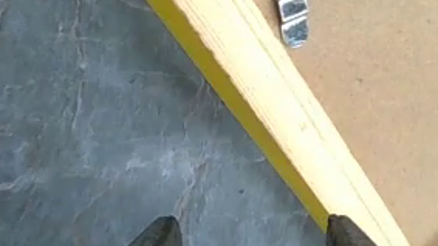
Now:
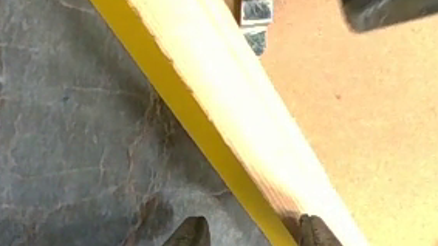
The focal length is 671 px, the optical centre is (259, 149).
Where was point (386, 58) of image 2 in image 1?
[405, 43]
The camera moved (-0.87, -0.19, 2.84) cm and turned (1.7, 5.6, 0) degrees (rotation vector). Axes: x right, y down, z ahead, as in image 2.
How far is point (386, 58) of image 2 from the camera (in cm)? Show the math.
Match in image 1: (405, 43)
Lens distortion: small
Without the rotation = (405, 43) rotated by (-1.7, -5.6, 0) degrees = (337, 65)
Disparity in x = 337 - 386 = -49 px
Pixels from centre = 337 - 259 = 78 px
Depth = (focal length * move right - pixels from centre * move ahead) / disparity = (671 * (-0.87) - 78 * 2.84) / (-49) = (-583.77 - 221.52) / (-49) = -805.29 / (-49) = 16.4 cm
